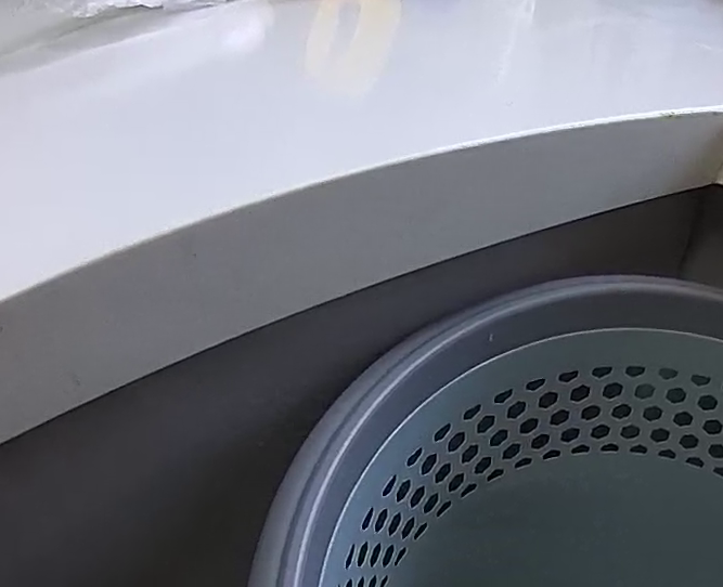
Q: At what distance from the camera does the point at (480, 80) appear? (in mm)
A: It's 216 mm away.
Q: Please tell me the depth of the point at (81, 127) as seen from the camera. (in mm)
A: About 196 mm.
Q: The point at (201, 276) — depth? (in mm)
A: Its depth is about 151 mm.
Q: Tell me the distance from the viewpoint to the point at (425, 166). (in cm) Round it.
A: Somewhere near 17 cm.
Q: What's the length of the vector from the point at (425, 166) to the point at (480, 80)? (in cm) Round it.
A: roughly 7 cm
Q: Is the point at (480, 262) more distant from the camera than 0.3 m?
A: no
